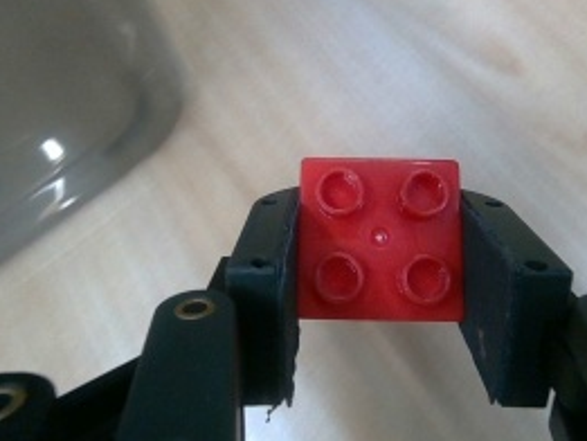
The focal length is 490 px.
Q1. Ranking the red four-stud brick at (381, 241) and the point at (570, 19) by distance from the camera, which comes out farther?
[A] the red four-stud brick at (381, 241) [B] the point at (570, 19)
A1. B

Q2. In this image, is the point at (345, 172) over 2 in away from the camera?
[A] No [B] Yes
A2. B

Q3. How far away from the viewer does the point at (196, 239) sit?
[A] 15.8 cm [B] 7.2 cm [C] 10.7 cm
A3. A

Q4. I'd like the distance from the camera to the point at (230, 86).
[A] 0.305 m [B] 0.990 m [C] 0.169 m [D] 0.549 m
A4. C

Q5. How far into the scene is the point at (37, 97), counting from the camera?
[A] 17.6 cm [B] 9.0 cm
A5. A

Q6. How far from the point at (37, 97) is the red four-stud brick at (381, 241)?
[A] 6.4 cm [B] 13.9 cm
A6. B

